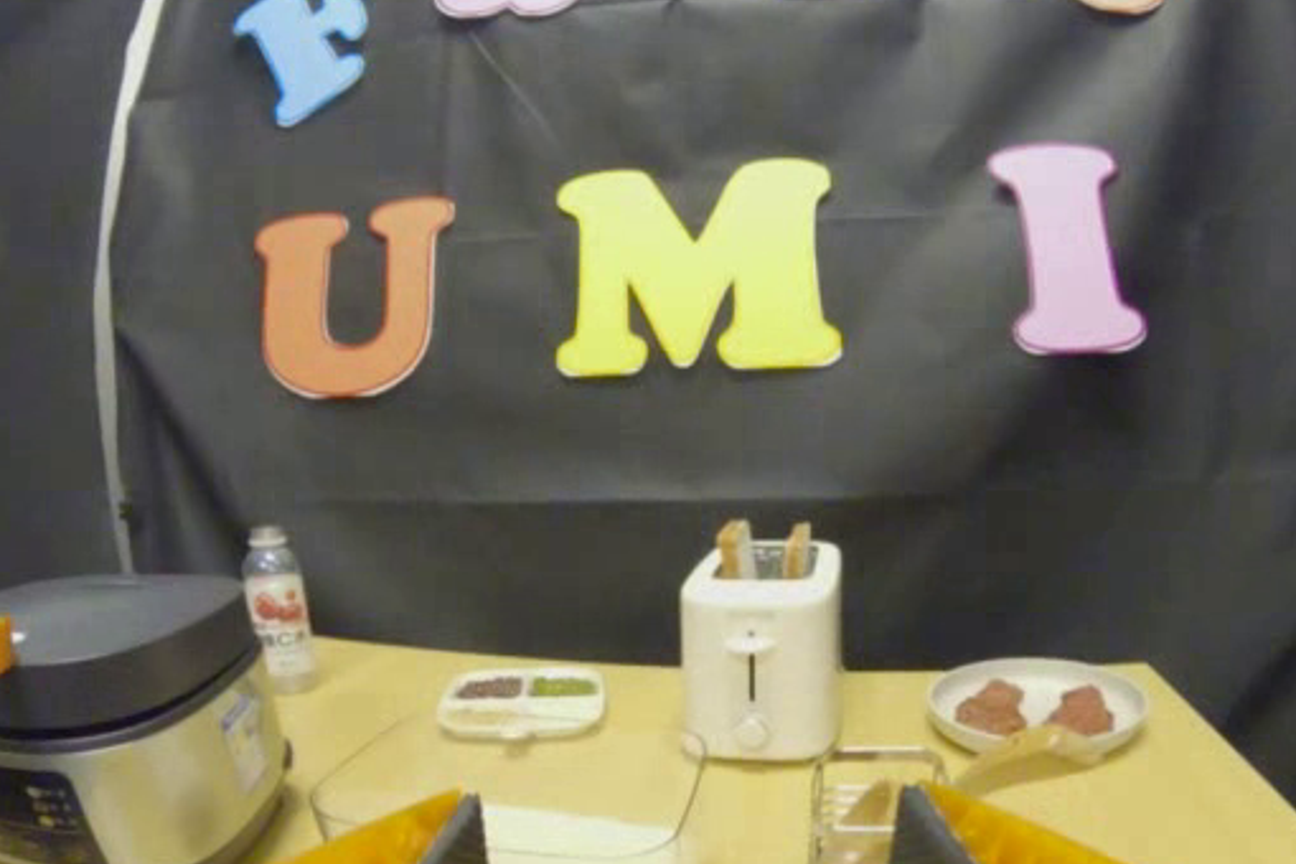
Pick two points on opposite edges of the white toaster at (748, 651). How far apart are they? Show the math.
Actual span ≈ 11.9 cm
Edge pixels: (682, 651), (837, 651)
Span in the image = 837 - 682 = 155 px
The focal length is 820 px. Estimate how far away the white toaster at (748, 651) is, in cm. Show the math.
Distance from the camera = focal length · actual span / span in the image = 820 · 11.9 / 155 = 63.0 cm
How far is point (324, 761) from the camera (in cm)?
60.9
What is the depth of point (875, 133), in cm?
91.8
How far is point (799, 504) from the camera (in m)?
0.94
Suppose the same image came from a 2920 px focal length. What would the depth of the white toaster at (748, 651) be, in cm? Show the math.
Distance from the camera = focal length · actual span / span in the image = 2920 · 11.9 / 155 = 224.2 cm
